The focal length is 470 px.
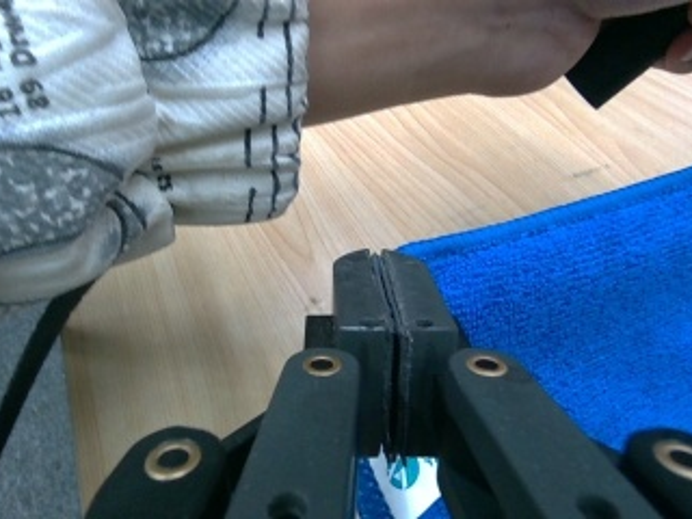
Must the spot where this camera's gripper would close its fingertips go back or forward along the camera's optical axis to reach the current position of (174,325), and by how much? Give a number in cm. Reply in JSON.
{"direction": "forward", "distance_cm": 11.2}

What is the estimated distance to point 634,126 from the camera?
346 millimetres

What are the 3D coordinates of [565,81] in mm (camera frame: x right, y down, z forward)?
(181, -147, 390)

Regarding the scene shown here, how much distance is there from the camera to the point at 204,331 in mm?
223

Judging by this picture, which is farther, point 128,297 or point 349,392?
point 128,297

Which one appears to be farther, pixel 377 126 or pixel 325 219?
pixel 377 126

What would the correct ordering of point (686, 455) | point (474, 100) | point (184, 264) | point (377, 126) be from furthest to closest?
point (474, 100) > point (377, 126) > point (184, 264) > point (686, 455)

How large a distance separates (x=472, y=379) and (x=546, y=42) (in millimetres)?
112

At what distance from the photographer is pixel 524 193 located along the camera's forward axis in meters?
0.293

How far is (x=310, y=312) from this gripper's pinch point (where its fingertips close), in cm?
12.2

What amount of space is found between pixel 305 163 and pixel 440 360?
0.254m

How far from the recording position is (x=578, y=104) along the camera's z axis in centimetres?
36.6

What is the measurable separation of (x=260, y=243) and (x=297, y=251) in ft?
0.072

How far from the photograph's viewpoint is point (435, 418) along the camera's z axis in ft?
0.254

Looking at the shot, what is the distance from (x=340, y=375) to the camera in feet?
0.222

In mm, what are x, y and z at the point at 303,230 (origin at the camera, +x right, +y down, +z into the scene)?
(-24, -17, 270)

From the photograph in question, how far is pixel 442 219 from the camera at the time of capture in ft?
0.906

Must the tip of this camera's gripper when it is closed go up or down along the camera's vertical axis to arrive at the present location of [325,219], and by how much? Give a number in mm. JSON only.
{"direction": "up", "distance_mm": 30}

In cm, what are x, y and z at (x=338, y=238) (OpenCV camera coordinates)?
(-0.5, -1.2, 26.6)

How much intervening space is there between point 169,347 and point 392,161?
0.184 metres

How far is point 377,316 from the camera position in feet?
0.261

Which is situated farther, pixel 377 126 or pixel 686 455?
pixel 377 126

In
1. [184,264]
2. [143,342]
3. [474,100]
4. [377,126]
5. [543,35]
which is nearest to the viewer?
[543,35]

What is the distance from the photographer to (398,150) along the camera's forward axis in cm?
32.4

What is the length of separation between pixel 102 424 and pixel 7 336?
0.960 m

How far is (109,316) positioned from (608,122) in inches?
14.06

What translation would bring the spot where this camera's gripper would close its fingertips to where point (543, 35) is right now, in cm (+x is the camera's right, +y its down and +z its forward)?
(5.0, -7.0, 2.2)
